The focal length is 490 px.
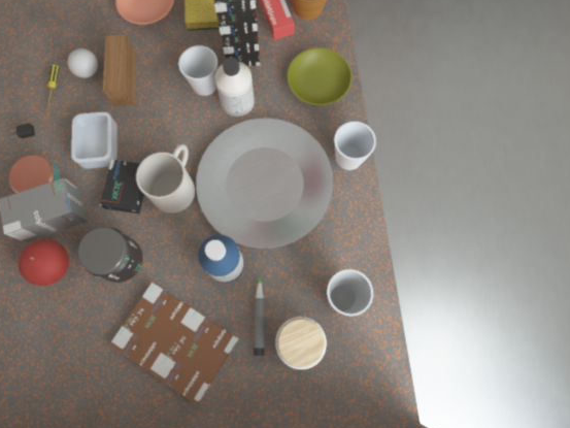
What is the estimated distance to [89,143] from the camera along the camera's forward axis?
0.95m

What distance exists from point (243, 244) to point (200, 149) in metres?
0.22

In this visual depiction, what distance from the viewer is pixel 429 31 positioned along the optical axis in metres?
1.75

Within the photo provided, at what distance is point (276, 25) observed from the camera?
98.8cm

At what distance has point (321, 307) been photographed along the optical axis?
0.88 meters

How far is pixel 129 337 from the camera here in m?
0.84

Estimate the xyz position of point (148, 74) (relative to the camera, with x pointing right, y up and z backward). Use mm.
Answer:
(-282, 288, -996)

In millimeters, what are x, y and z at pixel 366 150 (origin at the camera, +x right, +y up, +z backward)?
(153, 120, -916)

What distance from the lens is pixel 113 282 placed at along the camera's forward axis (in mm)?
878

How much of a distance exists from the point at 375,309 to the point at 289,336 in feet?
0.71

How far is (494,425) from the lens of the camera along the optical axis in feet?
4.66

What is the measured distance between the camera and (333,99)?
0.97 metres

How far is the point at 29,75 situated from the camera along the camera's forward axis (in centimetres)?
99.4

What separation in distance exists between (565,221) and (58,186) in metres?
1.48

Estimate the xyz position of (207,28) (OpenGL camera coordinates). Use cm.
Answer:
(-16.4, 39.3, -101.9)

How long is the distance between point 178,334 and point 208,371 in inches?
3.20
